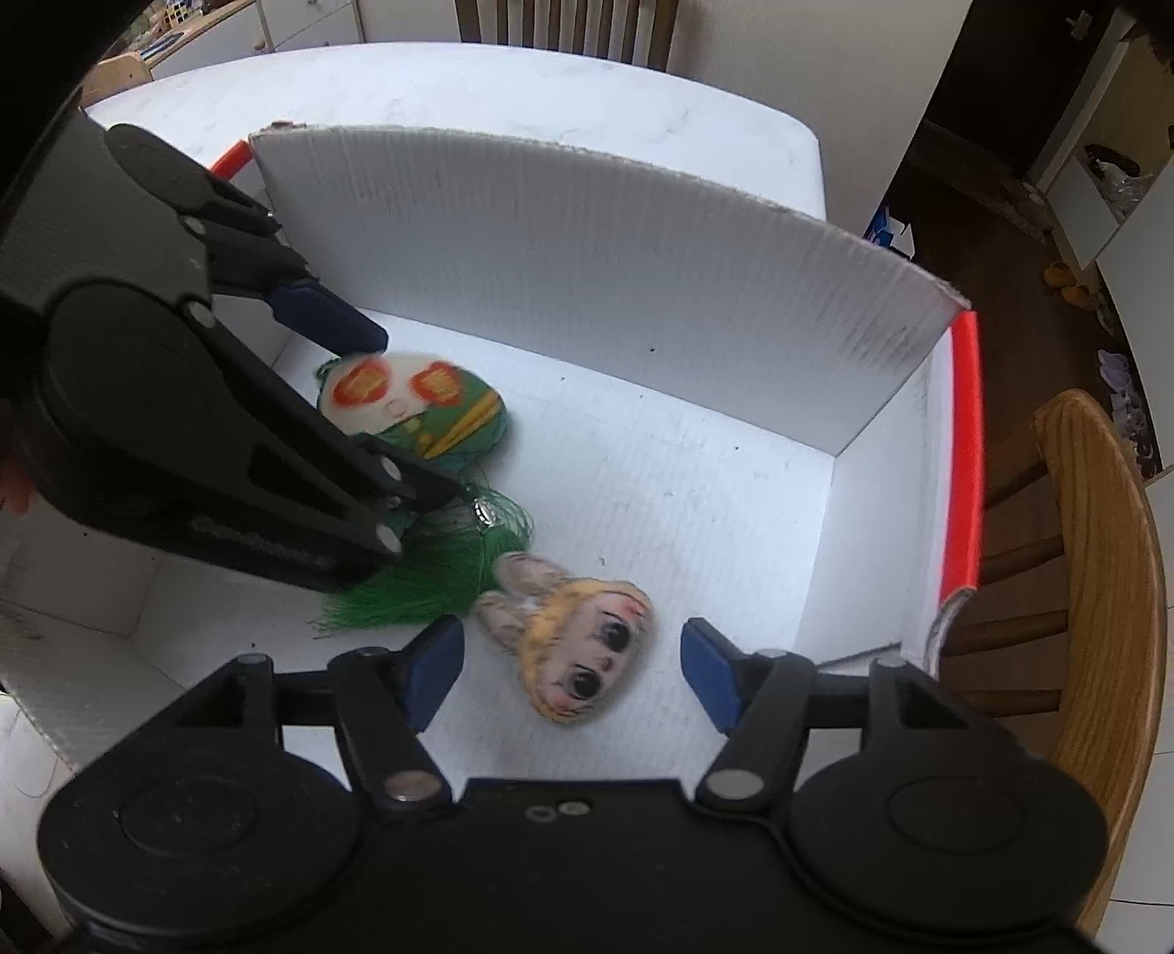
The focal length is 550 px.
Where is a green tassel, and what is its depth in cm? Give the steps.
Position in the image: (454, 544)
Opposite edges: (370, 627), (516, 504)
Apparent span = sqrt((516 - 370)^2 + (627 - 504)^2) = 191 px
True span ≈ 7.4 cm
Distance from the camera = focal length * true span / apparent span = 550 * 7.4 / 191 = 21.3 cm
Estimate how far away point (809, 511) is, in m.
0.218
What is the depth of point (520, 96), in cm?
34.1
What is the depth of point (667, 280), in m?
0.178
